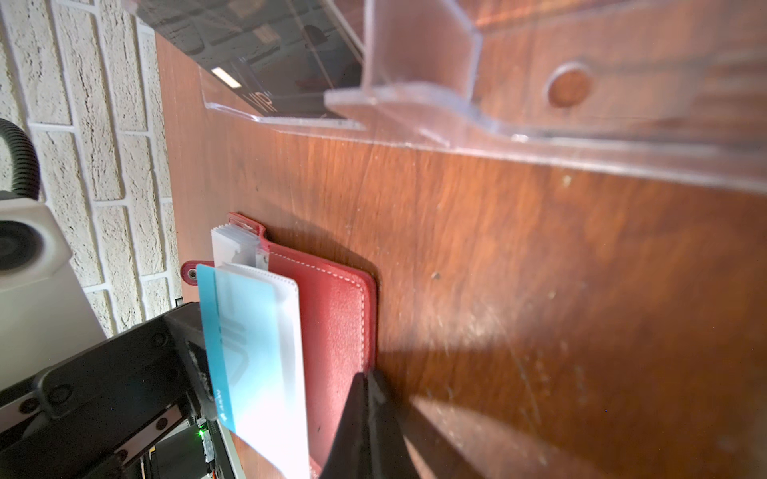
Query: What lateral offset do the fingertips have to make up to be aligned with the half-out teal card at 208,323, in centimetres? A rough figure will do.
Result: The arm's lateral step to align the jaws with the half-out teal card at 208,323 is 8 cm to the left.
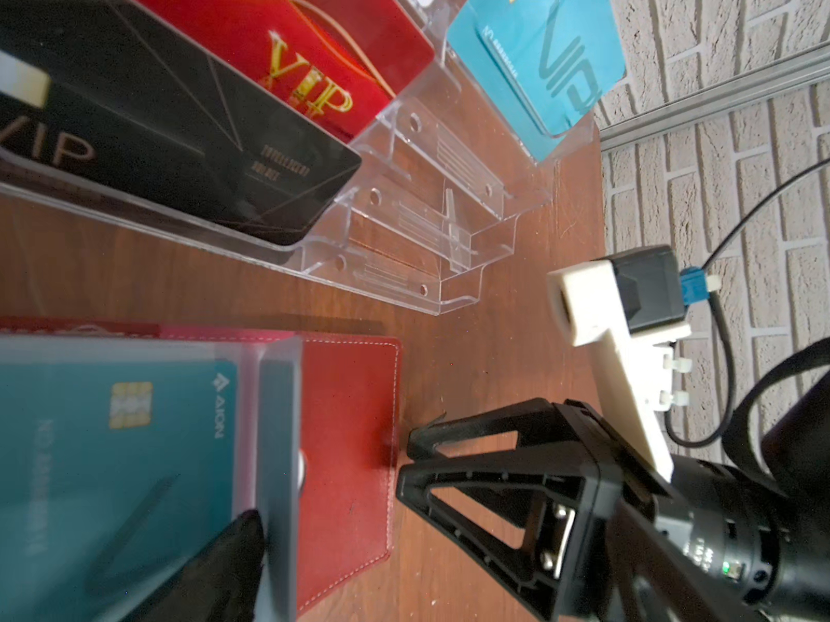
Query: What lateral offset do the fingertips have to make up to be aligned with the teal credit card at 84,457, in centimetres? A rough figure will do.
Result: The arm's lateral step to align the jaws with the teal credit card at 84,457 is 8 cm to the left.
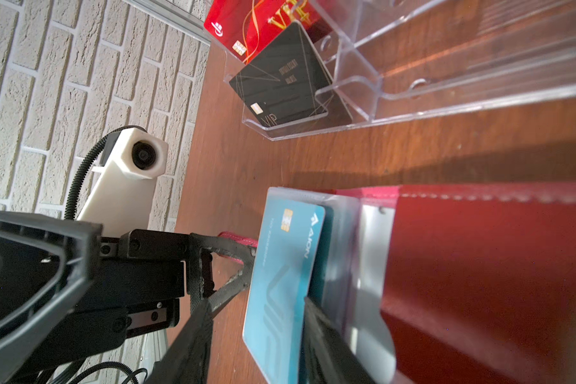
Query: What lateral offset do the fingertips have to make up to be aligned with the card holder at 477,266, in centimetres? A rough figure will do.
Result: The arm's lateral step to align the jaws with the card holder at 477,266 is 6 cm to the right.
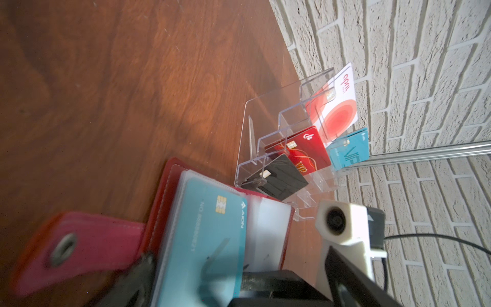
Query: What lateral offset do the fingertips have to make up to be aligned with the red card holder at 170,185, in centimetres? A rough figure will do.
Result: The arm's lateral step to align the jaws with the red card holder at 170,185 is 5 cm to the left.
